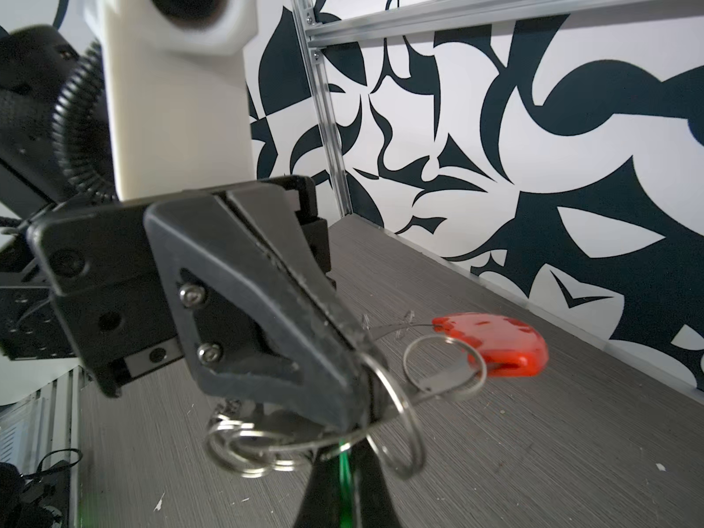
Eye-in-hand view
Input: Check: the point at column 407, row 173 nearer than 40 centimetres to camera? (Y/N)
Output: N
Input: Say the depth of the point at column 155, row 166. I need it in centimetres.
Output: 10.4 centimetres
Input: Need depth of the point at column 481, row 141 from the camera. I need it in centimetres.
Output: 48.1 centimetres
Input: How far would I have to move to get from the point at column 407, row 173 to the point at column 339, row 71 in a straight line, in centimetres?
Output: 26.0 centimetres
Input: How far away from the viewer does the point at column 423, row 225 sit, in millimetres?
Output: 683 millimetres
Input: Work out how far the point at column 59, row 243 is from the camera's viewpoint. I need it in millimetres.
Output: 79 millimetres
